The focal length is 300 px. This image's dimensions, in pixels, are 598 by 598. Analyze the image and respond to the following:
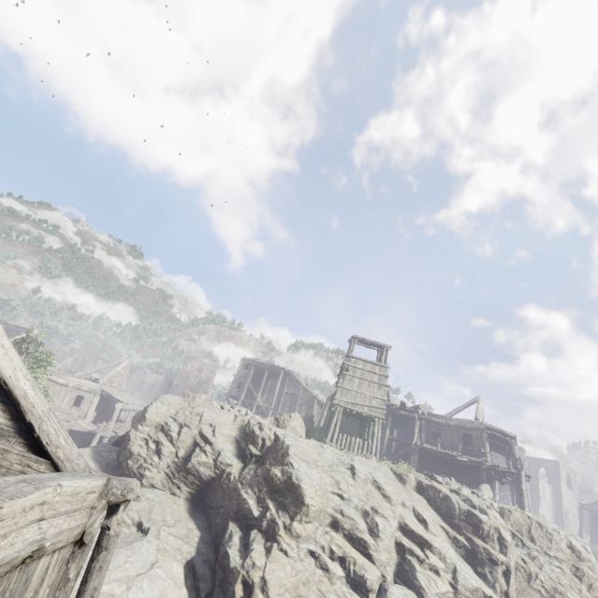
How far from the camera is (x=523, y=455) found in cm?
4738

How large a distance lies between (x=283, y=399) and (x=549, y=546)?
31.2 meters

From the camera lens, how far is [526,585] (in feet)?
41.1

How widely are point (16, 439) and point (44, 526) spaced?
213 centimetres

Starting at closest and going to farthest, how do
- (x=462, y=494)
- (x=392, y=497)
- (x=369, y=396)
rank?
(x=392, y=497), (x=462, y=494), (x=369, y=396)

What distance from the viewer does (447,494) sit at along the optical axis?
45.4 ft

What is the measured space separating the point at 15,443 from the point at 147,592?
6.92m

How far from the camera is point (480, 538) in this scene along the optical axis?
12.6 meters

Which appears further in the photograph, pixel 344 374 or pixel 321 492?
pixel 344 374

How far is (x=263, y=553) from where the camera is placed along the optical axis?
9.66 meters

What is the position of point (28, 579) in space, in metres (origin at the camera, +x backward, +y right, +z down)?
(-3.71, -3.36, 3.52)

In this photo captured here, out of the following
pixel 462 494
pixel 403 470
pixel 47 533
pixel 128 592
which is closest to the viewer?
pixel 47 533

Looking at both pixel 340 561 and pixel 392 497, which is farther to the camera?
pixel 392 497

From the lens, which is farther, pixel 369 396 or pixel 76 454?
pixel 369 396

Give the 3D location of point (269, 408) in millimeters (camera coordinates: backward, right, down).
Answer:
(-39070, -3917, 14627)

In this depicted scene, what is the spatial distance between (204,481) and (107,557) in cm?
723

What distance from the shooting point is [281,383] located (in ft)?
141

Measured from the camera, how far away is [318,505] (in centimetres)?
1097

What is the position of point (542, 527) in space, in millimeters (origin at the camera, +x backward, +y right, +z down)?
(-14318, 11705, 11099)

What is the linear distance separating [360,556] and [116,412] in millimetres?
23480

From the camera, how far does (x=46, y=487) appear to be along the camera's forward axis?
3516 millimetres

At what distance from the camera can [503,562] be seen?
12.0 meters

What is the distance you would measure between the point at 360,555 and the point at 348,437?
9.66 meters
